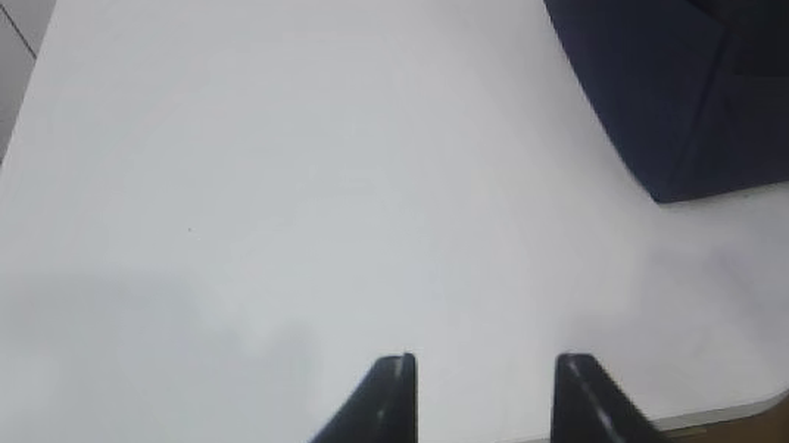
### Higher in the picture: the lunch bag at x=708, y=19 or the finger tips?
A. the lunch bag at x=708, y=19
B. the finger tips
A.

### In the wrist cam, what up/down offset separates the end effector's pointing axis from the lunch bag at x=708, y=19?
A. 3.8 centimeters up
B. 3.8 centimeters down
A.

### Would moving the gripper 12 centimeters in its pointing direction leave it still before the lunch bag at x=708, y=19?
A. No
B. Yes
B.

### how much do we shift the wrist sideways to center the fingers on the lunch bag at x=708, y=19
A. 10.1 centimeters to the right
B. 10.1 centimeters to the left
A.

